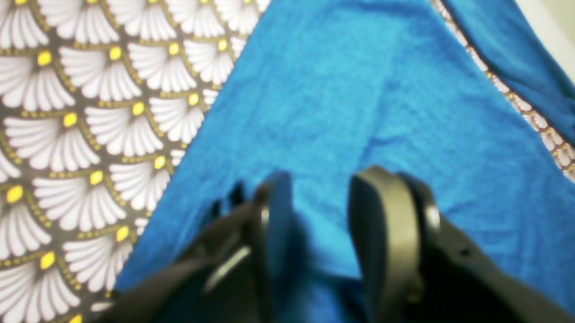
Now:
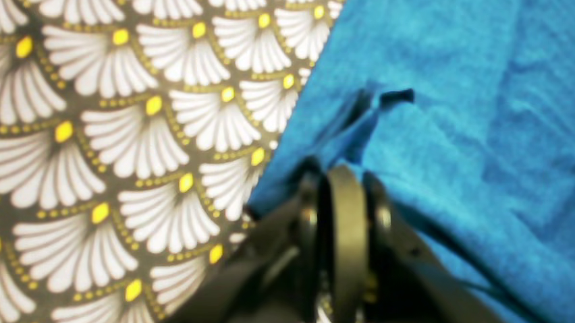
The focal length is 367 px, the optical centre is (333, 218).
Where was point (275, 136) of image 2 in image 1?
[141, 214]
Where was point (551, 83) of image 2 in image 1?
[411, 152]
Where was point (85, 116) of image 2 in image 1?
out of view
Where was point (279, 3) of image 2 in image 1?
[154, 92]
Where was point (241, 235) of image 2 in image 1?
[104, 303]
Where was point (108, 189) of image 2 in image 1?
out of view
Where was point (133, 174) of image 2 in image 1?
out of view
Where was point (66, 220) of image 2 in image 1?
out of view
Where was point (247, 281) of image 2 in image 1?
on the gripper
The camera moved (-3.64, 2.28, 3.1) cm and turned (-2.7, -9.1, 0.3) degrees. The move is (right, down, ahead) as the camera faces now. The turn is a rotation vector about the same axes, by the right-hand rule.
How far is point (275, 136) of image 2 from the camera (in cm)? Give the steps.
Match in image 1: (141, 214)
Lens distortion: small
With the camera's turn undone = (141, 214) rotated by (2.7, 9.1, -0.3) degrees = (210, 198)
Disparity in x = 210 - 275 = -65 px
Pixels from centre = 210 - 333 = -123 px
Depth = (focal length * move right - pixels from centre * move ahead) / disparity = (367 * (-3.64) - (-123) * 3.1) / (-65) = (-1335.88 - (-381.3)) / (-65) = -954.58 / (-65) = 14.7 cm
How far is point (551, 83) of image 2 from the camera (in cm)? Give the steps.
Match in image 1: (411, 152)
Lens distortion: small
With the camera's turn undone = (411, 152) rotated by (2.7, 9.1, -0.3) degrees = (475, 130)
Disparity in x = 475 - 551 = -76 px
Pixels from centre = 475 - 333 = 142 px
Depth = (focal length * move right - pixels from centre * move ahead) / disparity = (367 * (-3.64) - 142 * 3.1) / (-76) = (-1335.88 - 440.2) / (-76) = -1776.08 / (-76) = 23.4 cm
